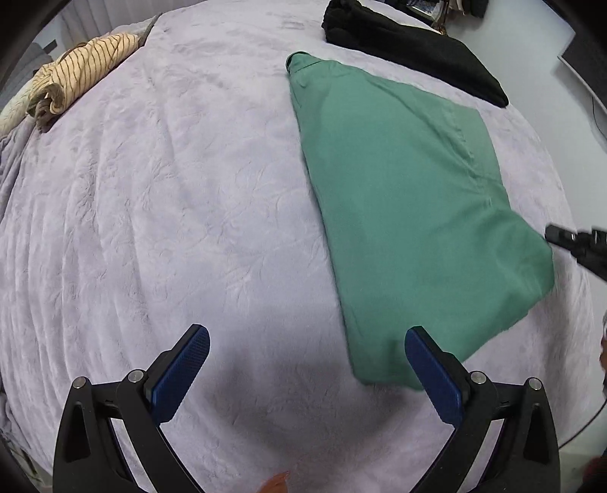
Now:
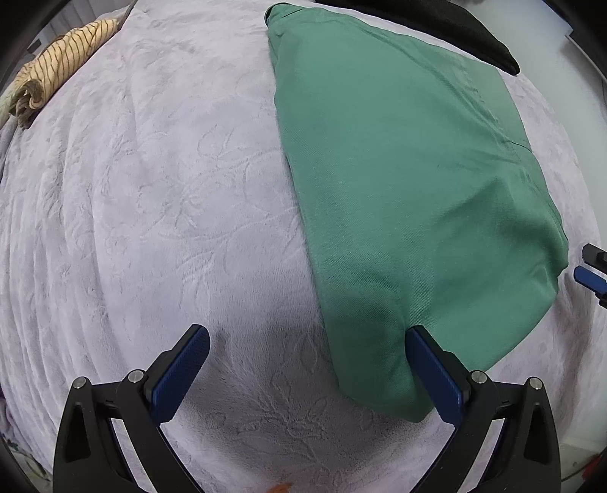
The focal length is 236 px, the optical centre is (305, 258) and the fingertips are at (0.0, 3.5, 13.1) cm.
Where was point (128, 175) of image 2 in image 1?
[170, 197]
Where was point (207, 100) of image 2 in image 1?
[240, 137]
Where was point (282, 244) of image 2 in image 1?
[306, 262]
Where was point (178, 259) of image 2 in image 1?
[222, 271]
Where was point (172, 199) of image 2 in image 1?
[214, 222]
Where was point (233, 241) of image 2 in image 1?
[268, 259]
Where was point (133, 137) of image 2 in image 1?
[171, 162]
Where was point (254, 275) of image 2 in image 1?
[285, 285]
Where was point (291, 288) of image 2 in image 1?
[313, 295]
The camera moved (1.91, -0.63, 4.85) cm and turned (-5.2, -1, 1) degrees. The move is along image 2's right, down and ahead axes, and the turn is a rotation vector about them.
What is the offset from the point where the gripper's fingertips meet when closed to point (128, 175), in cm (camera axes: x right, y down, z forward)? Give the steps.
Match in image 1: (170, 197)
Lens distortion: too large to triangulate
Estimated depth ≈ 15.0 cm
Right of the camera ≈ -15.2 cm
Down from the camera ≈ -7.1 cm
From the fingertips = (right, down, depth) - fingertips = (-15.2, -7.1, 15.0) - (0.0, 3.5, 13.1) = (-15.2, -10.6, 1.9) cm
Between the fingers? no
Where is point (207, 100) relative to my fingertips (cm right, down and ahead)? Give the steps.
Match in image 1: (240, 137)
Lens distortion: too large to triangulate
Estimated depth ≈ 15.6 cm
Right of the camera ≈ -8.5 cm
Down from the camera ≈ -13.6 cm
From the fingertips = (right, down, depth) - fingertips = (-8.5, -13.6, 15.6) - (0.0, 3.5, 13.1) = (-8.5, -17.1, 2.5) cm
Between the fingers? no
